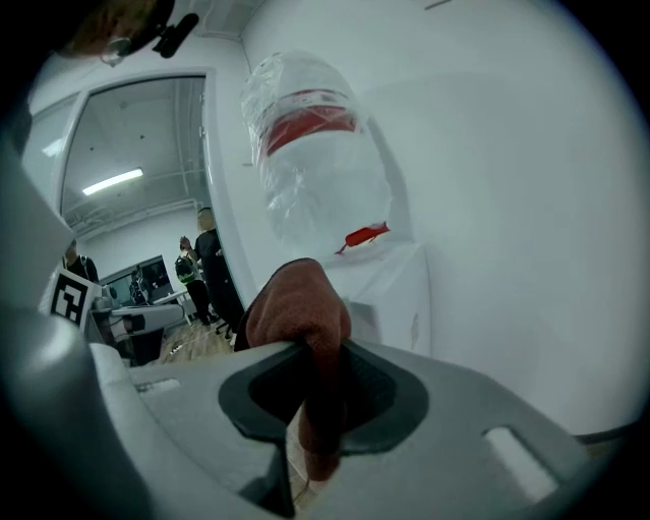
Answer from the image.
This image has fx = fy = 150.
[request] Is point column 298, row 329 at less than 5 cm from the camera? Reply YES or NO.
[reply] NO
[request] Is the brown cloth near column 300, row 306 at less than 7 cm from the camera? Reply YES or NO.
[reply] NO
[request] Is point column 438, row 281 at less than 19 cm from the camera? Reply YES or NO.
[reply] NO
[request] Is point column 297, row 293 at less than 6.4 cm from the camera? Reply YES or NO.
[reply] NO
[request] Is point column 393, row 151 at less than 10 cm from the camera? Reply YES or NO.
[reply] NO
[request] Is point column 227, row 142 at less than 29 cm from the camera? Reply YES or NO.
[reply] NO
